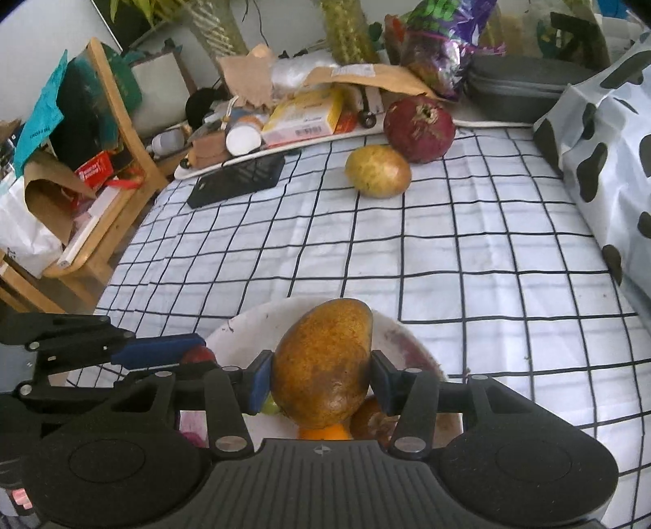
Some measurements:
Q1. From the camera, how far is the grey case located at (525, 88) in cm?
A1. Around 22.7 centimetres.

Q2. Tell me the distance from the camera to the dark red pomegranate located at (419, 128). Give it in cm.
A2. The camera is 25.6 centimetres from the dark red pomegranate located at (419, 128).

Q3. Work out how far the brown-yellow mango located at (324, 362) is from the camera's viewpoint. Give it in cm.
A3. Depth: 12.0 centimetres.

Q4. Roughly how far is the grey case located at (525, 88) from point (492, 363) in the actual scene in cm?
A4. 29.7 centimetres

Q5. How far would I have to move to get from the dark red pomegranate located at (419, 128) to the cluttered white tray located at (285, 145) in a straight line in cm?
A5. I get 20.6 centimetres.

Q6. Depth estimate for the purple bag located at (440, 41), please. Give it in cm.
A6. 28.1 centimetres, roughly.

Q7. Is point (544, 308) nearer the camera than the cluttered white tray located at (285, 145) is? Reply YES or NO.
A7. YES

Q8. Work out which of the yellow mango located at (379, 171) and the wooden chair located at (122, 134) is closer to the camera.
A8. The yellow mango is in front.

